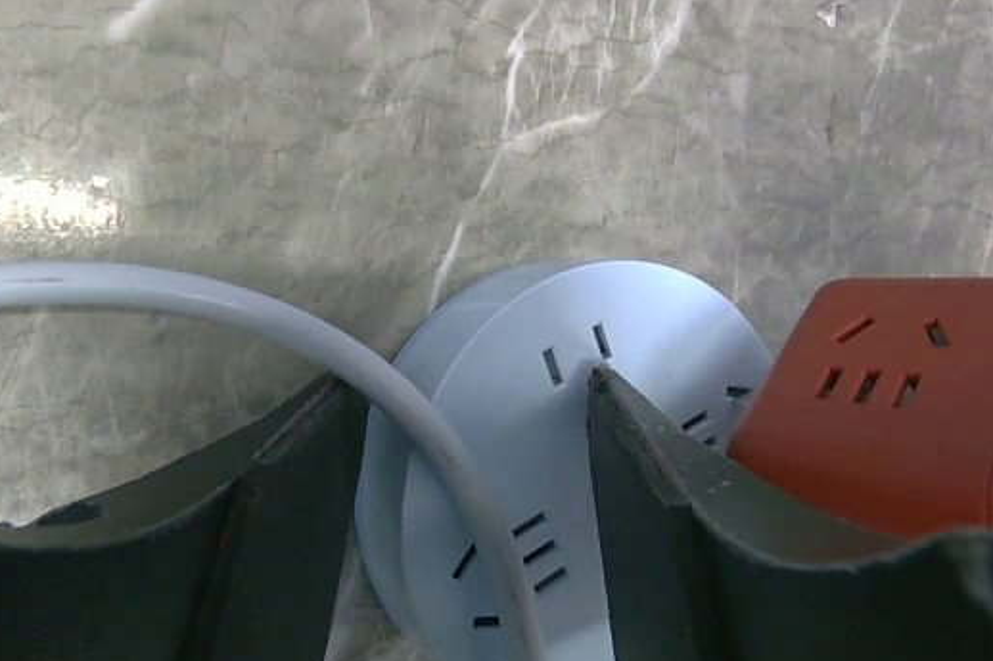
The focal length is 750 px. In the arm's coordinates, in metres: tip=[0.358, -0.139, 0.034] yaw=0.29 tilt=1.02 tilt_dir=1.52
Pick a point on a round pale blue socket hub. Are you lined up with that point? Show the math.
Round pale blue socket hub: pixel (505, 355)
Going straight down, the gripper lands at: (475, 381)
Offset right in the picture: about 0.002 m
Offset up in the picture: about 0.005 m
Picture right, in the arm's axes = (cos(yaw), sin(yaw)) = (cos(0.29), sin(0.29)) = (0.958, 0.286)
Picture up, in the arm's axes = (-sin(yaw), cos(yaw)) = (-0.286, 0.958)
Move = offset right * picture right + offset up * picture up = 0.002 * (0.958, 0.286) + 0.005 * (-0.286, 0.958) = (0.000, 0.005) m
New position = tip + move = (0.358, -0.139) + (0.000, 0.005) = (0.358, -0.134) m
Length of the move = sqrt(0.000^2 + 0.005^2) = 0.005 m
Lined up (within 0.02 m)? 0.005 < 0.02, so yes
